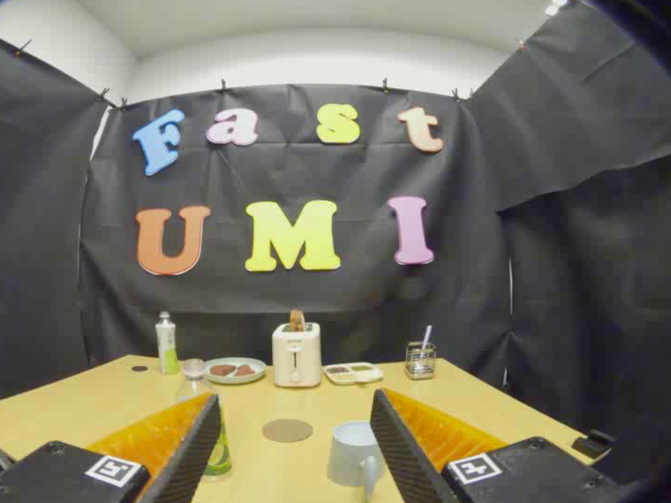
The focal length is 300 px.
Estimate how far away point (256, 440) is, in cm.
45.6
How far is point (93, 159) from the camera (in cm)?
106.8
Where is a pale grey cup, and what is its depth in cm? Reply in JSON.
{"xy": [356, 458], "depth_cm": 30.4}
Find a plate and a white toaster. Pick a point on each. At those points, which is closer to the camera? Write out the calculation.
Plate: at (236, 370), depth ≈ 86.8 cm
White toaster: at (297, 355), depth ≈ 75.6 cm
Compare the depths: 75.6 < 86.8
Closer to the camera: white toaster
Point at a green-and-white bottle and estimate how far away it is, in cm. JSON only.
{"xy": [167, 343], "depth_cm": 83.8}
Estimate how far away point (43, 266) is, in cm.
85.2
